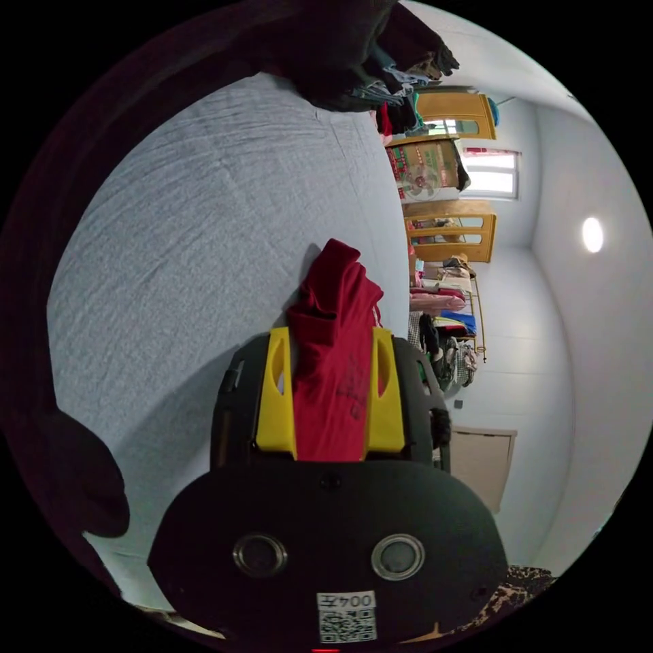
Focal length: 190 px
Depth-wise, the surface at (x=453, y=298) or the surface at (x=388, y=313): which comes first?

The surface at (x=388, y=313)

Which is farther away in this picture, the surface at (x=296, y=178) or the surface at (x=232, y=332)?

The surface at (x=296, y=178)

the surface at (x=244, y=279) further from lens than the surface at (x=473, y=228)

Nope

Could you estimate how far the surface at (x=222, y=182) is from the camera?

9.9 centimeters

